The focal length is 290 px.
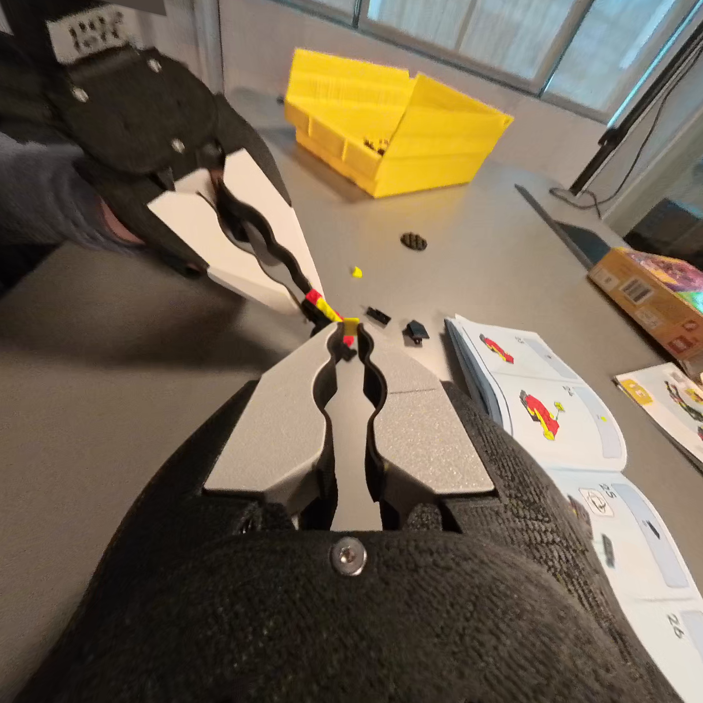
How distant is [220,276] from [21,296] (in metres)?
0.135

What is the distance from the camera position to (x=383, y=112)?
54.1cm

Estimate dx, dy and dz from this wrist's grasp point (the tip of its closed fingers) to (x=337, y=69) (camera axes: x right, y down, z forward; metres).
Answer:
(-0.020, -0.411, 0.291)

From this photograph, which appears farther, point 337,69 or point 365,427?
point 337,69

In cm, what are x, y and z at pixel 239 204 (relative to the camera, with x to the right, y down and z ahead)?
(-6.5, -8.5, 17.1)

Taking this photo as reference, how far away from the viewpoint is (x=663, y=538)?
0.583 ft

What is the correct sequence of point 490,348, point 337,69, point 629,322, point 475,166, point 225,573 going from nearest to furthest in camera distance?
point 225,573 < point 490,348 < point 629,322 < point 337,69 < point 475,166

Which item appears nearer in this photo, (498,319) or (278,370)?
(278,370)

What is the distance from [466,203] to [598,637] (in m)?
0.542

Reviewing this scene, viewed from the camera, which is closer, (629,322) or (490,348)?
(490,348)

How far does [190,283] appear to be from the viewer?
22.7 centimetres

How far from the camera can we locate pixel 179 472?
0.223 feet

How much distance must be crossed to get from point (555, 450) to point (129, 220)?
0.281m

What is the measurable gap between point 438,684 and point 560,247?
565 mm

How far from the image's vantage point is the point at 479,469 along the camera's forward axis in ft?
0.224

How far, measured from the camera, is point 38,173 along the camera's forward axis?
0.180 m

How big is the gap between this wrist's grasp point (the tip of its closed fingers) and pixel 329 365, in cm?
5.3

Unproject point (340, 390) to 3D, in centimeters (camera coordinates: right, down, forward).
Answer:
(-0.7, 2.6, 19.9)

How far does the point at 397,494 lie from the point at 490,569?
25mm

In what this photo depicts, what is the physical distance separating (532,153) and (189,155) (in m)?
3.414

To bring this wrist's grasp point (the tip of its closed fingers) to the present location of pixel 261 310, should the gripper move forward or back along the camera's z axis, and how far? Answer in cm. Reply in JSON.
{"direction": "forward", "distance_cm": 7.4}

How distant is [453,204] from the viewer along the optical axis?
0.464m

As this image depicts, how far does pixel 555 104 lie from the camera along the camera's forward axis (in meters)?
2.392

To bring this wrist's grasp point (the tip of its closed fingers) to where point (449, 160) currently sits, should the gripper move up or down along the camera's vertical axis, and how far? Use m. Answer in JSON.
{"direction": "up", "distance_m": 0.277}

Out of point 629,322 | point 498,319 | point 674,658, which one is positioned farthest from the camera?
point 629,322

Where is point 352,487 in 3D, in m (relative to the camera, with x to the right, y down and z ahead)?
(0.000, 0.074, 0.162)

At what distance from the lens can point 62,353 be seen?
16.9 centimetres
